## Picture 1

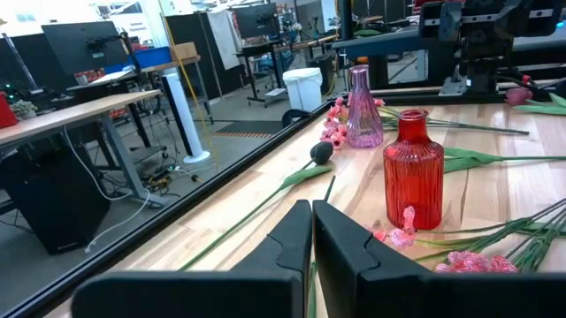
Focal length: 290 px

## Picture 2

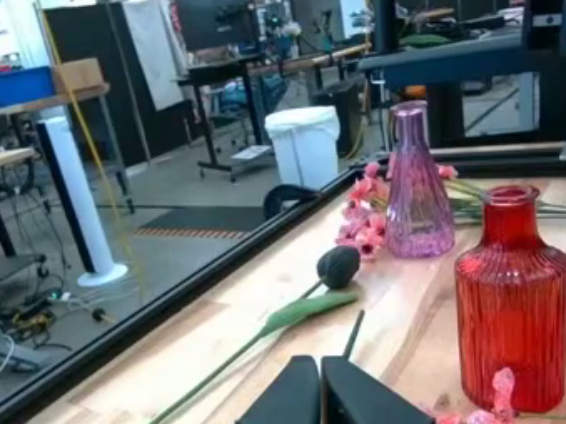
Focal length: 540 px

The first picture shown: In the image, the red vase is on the right.
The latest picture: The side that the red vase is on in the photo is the right.
